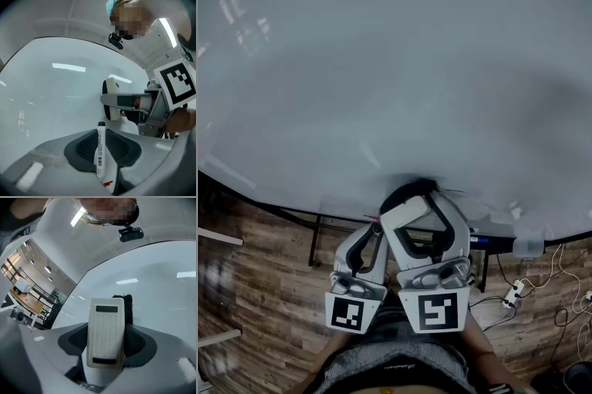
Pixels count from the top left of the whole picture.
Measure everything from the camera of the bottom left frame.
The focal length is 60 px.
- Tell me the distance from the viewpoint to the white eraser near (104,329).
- It's 2.7 in away.
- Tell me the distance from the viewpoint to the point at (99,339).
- It's 2.6 in away.
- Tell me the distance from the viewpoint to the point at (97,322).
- It's 2.9 in away.
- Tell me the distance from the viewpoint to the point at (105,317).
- It's 2.9 in away.
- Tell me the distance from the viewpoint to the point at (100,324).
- It's 2.9 in away.
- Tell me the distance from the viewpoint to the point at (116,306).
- It's 3.1 in away.
